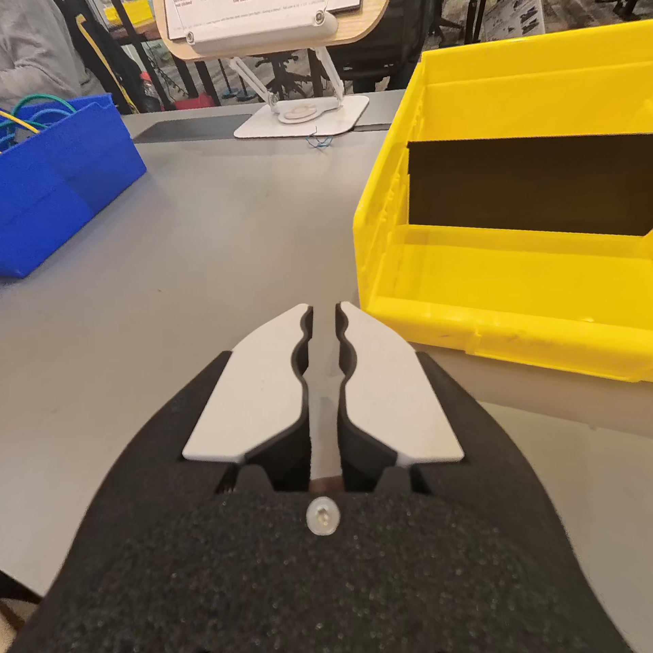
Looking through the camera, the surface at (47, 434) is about 20.5 centimeters away.
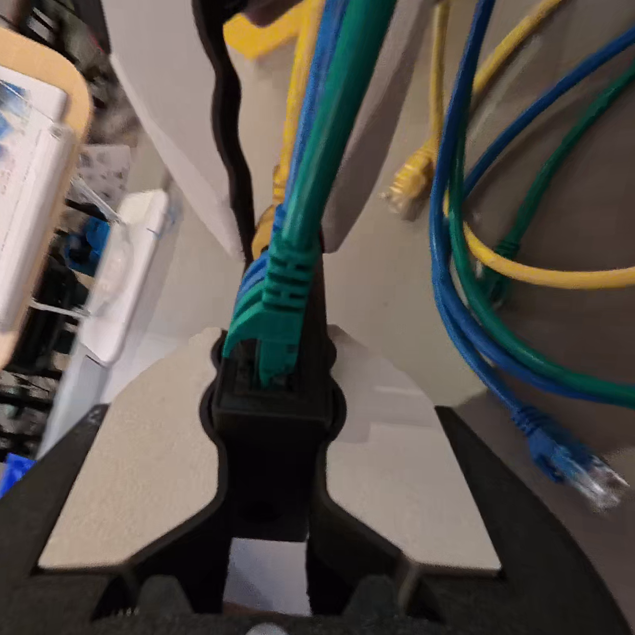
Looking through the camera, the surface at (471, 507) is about 7.0 centimeters away.
